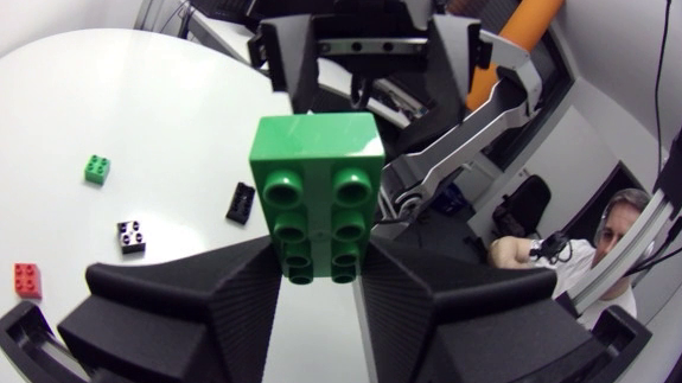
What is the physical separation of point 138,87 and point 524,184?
3.172 m

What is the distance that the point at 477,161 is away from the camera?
3053mm

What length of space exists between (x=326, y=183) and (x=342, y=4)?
138 mm

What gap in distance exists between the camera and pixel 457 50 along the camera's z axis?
4.15 inches

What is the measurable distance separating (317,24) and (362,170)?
13.3cm

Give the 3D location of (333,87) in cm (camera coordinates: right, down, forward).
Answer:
(-2.8, -47.8, 117.5)

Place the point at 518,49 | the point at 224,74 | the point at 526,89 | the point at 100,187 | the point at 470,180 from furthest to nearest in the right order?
the point at 470,180 → the point at 224,74 → the point at 526,89 → the point at 518,49 → the point at 100,187

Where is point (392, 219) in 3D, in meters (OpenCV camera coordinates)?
(0.080, 0.045, 0.417)

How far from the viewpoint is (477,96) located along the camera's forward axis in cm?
195.5

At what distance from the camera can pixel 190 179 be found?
359mm

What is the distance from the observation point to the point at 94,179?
0.237 meters

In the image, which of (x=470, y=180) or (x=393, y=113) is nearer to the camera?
(x=393, y=113)

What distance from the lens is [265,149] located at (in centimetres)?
6.0

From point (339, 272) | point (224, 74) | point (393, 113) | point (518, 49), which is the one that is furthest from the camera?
point (393, 113)

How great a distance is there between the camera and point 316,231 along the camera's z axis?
0.082 m

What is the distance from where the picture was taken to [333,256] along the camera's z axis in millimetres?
91

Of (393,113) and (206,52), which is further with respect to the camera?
(393,113)

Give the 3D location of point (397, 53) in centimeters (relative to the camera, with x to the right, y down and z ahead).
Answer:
(3.8, -8.7, 15.5)

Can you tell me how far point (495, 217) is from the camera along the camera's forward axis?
2.522 metres

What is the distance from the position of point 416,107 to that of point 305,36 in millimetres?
2191

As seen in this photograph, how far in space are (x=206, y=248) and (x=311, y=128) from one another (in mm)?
303

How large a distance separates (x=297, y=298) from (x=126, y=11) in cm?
117.5

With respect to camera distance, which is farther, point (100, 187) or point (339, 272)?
point (100, 187)
